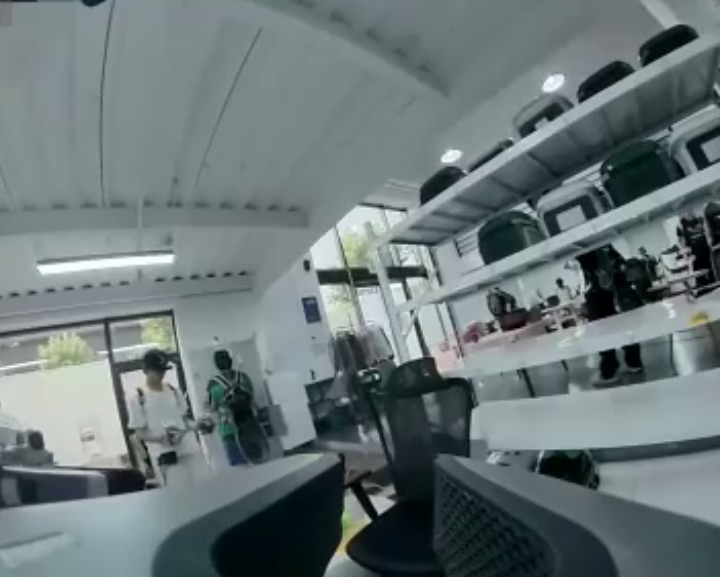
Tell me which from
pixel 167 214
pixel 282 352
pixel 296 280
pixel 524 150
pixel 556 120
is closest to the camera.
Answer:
pixel 556 120

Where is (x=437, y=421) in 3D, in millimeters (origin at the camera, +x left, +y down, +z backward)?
(-368, 638, -1365)

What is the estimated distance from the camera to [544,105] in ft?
3.843

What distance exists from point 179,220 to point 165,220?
0.125 m

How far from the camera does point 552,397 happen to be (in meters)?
1.617

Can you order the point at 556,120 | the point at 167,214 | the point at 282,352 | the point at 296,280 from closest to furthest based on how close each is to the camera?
the point at 556,120 < the point at 167,214 < the point at 282,352 < the point at 296,280

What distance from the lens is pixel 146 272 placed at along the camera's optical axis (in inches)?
143.47

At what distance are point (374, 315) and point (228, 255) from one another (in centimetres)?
311.1

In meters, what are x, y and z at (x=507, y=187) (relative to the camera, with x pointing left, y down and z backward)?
(-0.769, -0.539, -1.486)

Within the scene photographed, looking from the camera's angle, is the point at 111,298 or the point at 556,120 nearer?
the point at 556,120

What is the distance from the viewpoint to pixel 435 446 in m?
1.329

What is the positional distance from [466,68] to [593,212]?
1.393m

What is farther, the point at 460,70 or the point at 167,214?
the point at 167,214

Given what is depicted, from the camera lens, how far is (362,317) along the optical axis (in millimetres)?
5943

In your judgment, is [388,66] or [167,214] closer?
[388,66]

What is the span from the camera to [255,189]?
9.014ft

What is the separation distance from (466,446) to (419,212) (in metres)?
1.171

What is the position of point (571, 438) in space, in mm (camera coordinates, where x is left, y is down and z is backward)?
(-906, 645, -1070)

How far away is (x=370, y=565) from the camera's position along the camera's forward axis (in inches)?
37.57

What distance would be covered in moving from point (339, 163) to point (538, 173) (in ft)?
5.885

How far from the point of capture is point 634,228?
1217 mm

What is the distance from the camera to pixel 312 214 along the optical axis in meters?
3.366

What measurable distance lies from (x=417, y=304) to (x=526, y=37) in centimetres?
181.2
